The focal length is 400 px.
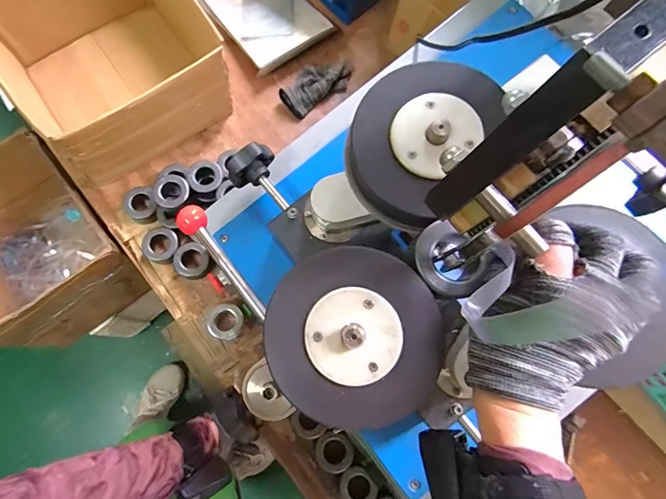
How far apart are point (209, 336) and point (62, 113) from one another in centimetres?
61.4

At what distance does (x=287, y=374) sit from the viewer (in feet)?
0.980

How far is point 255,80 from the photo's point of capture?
0.801 metres

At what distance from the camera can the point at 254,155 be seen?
0.476 meters

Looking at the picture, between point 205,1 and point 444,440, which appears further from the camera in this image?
point 205,1

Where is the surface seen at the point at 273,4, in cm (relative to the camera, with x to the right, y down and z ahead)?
(-13.0, -52.0, 83.7)

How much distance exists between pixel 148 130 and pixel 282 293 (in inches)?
19.50

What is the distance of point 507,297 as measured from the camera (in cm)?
26.8

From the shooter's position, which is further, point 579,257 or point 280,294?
point 280,294

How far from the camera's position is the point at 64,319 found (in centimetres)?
79.9

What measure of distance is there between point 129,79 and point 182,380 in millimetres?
869

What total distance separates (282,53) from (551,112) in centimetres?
71.1

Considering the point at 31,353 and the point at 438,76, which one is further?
the point at 31,353

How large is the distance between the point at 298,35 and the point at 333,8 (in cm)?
8.1

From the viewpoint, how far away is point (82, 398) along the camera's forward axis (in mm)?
1194

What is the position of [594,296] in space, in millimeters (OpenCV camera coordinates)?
(151, 27, 250)

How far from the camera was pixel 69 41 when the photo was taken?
748mm

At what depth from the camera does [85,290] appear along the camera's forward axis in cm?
74.5

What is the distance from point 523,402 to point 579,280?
8.1 cm

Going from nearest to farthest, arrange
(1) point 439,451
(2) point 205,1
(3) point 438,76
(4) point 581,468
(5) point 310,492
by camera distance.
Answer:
1. (1) point 439,451
2. (3) point 438,76
3. (5) point 310,492
4. (4) point 581,468
5. (2) point 205,1

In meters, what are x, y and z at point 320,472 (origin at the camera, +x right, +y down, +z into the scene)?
(-0.024, 0.368, 0.657)

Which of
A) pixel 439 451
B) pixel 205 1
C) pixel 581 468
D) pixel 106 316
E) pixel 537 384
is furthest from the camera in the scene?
pixel 106 316

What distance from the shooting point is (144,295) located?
3.253ft
